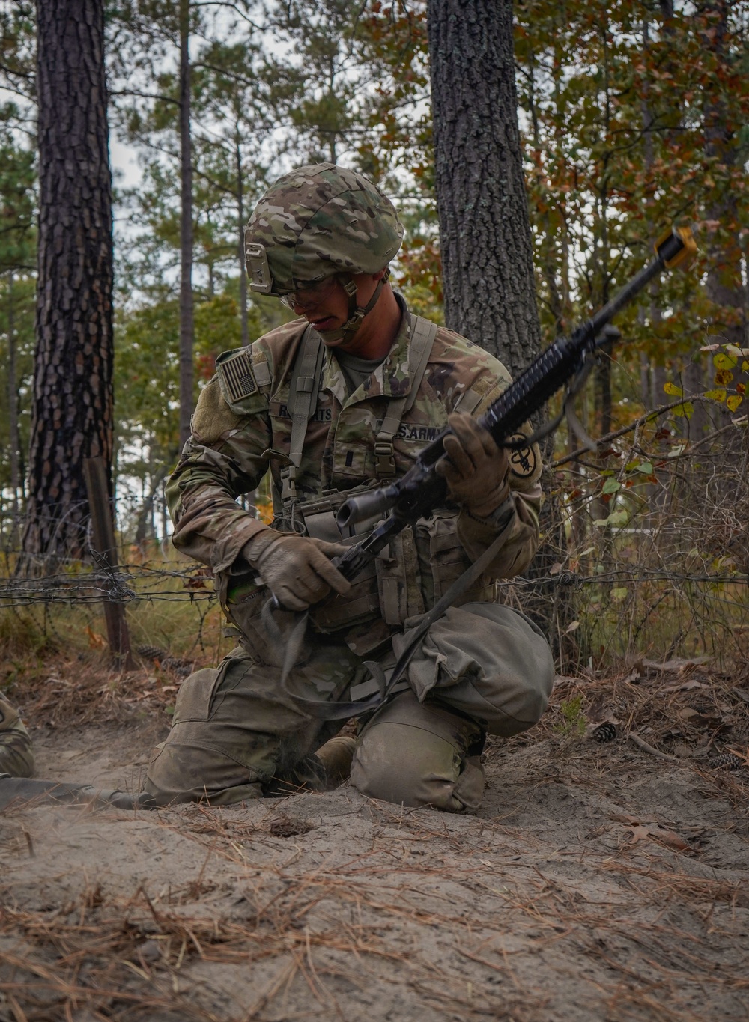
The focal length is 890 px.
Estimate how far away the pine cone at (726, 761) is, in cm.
315.2
